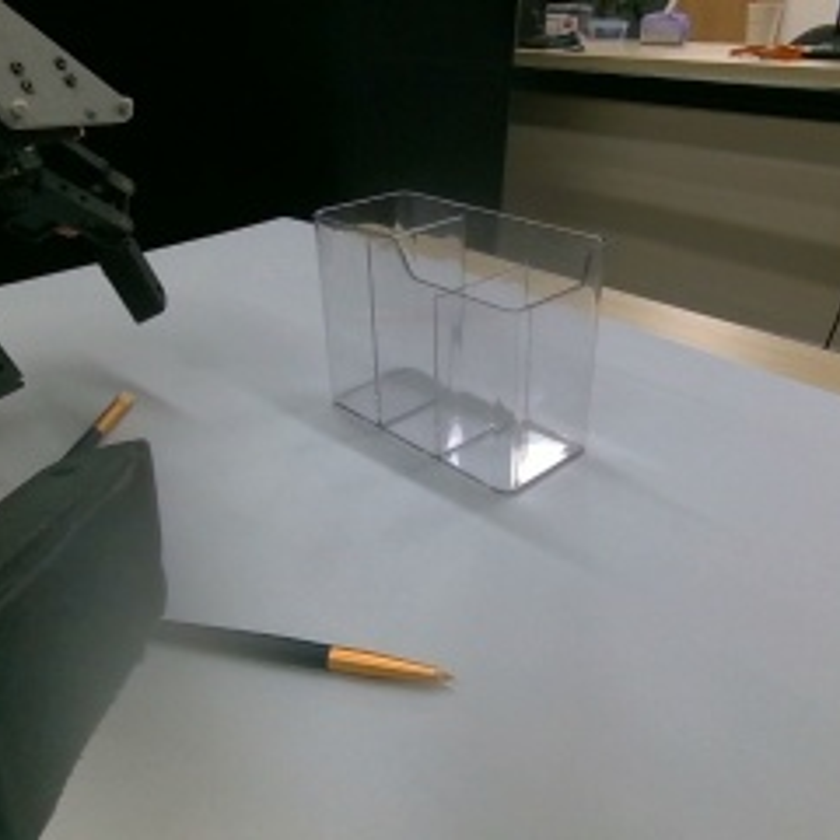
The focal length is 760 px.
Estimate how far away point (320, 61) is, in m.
1.078
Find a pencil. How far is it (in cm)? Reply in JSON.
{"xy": [281, 649], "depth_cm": 24.5}
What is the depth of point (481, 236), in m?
0.357
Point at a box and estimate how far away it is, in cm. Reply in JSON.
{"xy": [432, 372], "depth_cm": 32.8}
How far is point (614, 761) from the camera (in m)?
0.212
